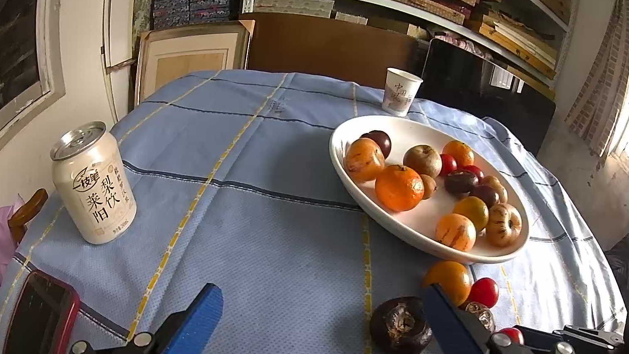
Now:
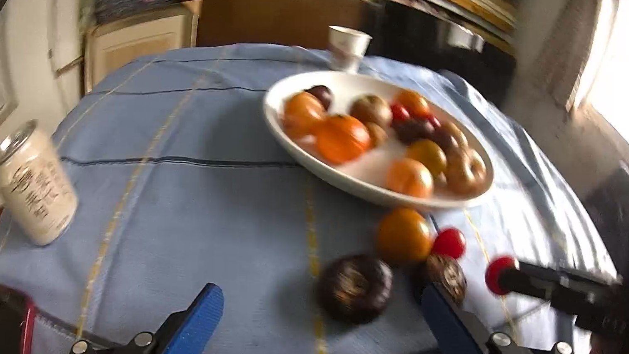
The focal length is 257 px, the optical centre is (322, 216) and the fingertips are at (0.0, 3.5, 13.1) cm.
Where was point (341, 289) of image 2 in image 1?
[393, 327]
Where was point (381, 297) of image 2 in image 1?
[425, 335]
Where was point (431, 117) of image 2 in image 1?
[477, 171]
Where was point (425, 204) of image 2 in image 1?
[467, 256]
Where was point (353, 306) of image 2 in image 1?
[401, 342]
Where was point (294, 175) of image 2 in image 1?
[354, 217]
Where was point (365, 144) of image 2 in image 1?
[420, 196]
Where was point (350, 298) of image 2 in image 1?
[399, 334]
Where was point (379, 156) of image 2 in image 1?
[430, 207]
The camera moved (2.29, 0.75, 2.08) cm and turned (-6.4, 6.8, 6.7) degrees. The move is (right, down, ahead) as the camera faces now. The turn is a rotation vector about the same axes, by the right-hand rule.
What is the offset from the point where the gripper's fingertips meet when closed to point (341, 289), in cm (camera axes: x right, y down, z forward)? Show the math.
In image 1: (393, 327)
Lens distortion: too large to triangulate
Estimated depth ≈ 13.9 cm
Right of the camera ≈ 1.1 cm
Down from the camera ≈ 4.1 cm
Offset = (right, down, depth) - fingertips = (1.1, 4.1, 13.9) - (0.0, 3.5, 13.1) = (1.1, 0.6, 0.8) cm
If I closed now, would that point be between the fingertips? maybe
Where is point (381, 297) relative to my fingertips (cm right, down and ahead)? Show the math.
In image 1: (425, 335)
Lens distortion: too large to triangulate
Estimated depth ≈ 14.0 cm
Right of the camera ≈ 3.4 cm
Down from the camera ≈ 4.6 cm
Offset = (right, down, depth) - fingertips = (3.4, 4.6, 14.0) - (0.0, 3.5, 13.1) = (3.4, 1.1, 0.9) cm
If I closed now, would that point be between the fingertips? maybe
